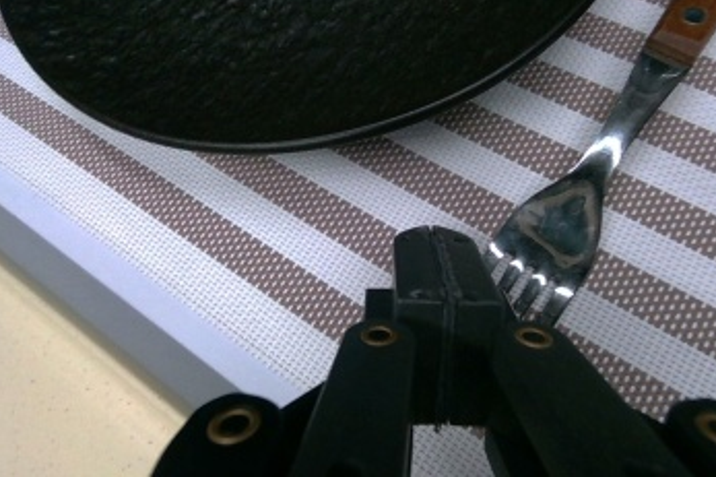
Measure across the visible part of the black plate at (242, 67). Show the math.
Physical size ≈ 13.8 cm
Opposite edges: (31, 66), (521, 66)
Size in the image = 521 - 31 = 490 px
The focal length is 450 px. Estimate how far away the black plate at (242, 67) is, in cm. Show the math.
Distance from the camera = focal length · physical size / size in the image = 450 · 13.8 / 490 = 12.7 cm
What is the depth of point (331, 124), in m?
0.113
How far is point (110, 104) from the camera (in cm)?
12.4
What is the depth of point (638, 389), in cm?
10.7
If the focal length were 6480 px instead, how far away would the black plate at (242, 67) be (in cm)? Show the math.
Distance from the camera = focal length · physical size / size in the image = 6480 · 13.8 / 490 = 182.5 cm
